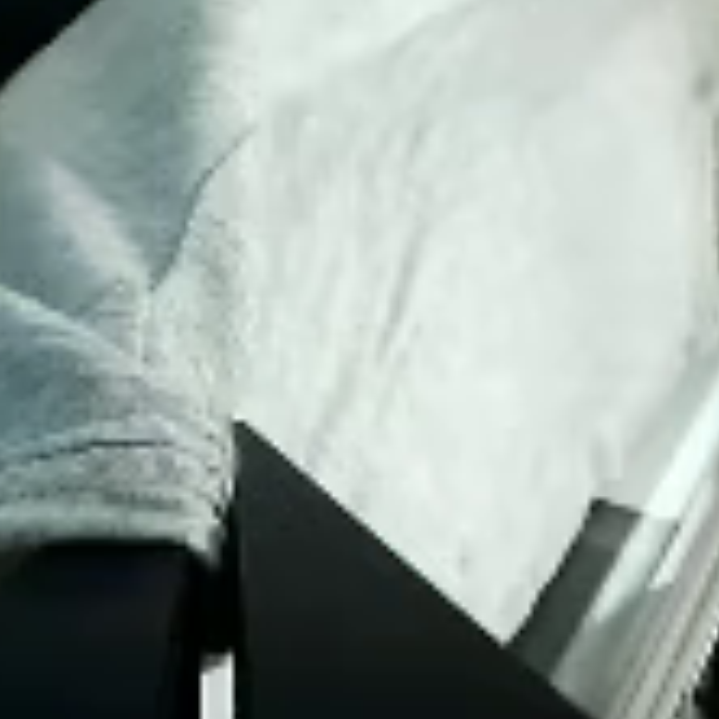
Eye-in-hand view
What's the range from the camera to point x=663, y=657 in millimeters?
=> Around 796mm
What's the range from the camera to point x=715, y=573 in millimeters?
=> Around 845mm
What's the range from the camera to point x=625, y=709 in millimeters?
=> Around 771mm
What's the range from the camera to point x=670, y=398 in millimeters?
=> Around 769mm
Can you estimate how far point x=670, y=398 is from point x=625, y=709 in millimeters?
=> Around 150mm
